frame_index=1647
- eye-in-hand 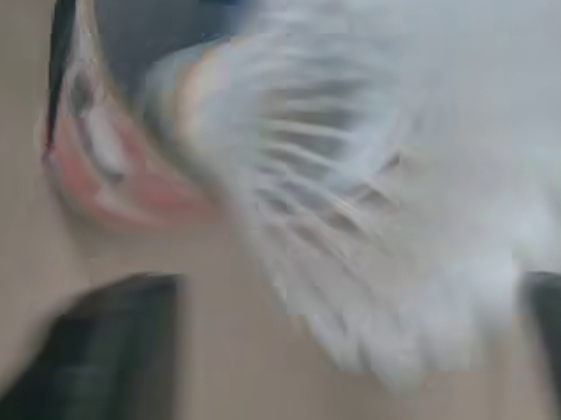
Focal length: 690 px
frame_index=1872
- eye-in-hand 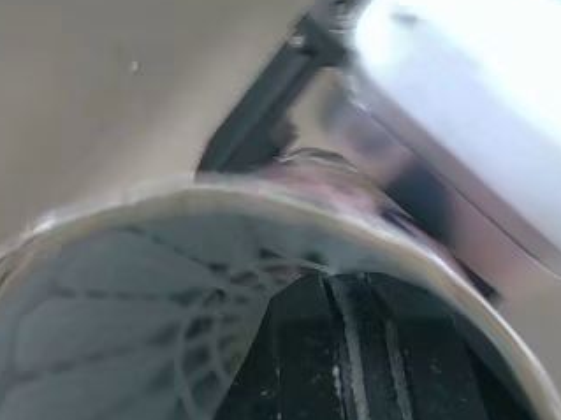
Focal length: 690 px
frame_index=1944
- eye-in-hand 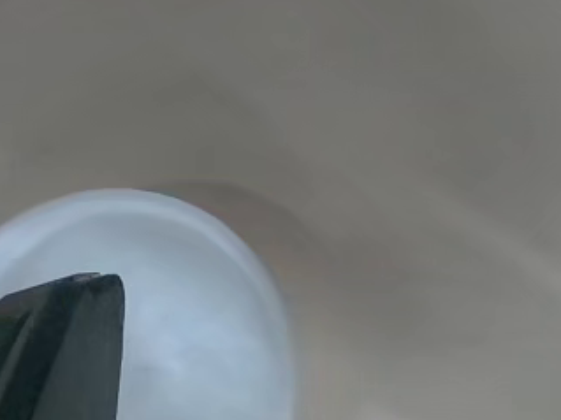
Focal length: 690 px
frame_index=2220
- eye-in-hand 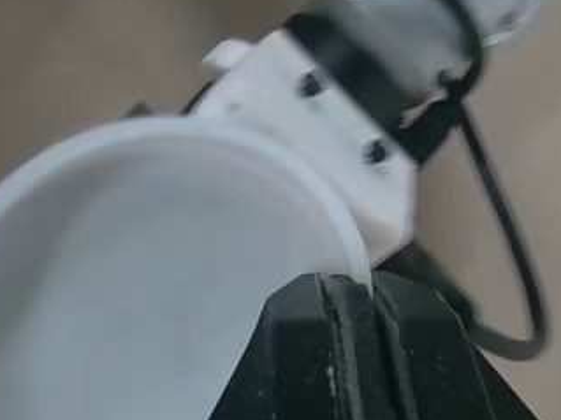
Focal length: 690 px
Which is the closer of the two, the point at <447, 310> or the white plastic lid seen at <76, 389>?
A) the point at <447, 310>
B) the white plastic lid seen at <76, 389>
A) the point at <447, 310>
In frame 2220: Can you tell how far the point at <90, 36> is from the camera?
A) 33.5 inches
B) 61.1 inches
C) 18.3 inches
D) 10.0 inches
D) 10.0 inches
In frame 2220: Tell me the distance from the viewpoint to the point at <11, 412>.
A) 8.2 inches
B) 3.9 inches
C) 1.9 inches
B) 3.9 inches
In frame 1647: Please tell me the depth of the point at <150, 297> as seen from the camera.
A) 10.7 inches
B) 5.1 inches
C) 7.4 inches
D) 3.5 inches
D) 3.5 inches
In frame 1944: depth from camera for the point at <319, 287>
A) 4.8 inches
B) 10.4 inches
A) 4.8 inches
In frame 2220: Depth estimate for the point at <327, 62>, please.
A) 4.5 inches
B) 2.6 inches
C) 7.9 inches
C) 7.9 inches
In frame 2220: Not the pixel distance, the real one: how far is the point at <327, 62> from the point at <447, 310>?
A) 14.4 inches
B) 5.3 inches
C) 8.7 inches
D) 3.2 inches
B) 5.3 inches
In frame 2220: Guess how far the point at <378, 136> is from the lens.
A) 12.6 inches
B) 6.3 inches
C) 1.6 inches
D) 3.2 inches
B) 6.3 inches
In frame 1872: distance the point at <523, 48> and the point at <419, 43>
0.5 inches
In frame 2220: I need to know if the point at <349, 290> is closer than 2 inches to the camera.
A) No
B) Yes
A) No
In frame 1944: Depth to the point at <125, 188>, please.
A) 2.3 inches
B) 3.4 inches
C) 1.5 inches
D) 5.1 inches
D) 5.1 inches
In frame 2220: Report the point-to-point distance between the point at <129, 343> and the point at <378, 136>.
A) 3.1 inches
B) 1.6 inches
A) 3.1 inches
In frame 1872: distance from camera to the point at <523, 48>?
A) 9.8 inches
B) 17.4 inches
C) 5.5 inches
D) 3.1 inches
D) 3.1 inches
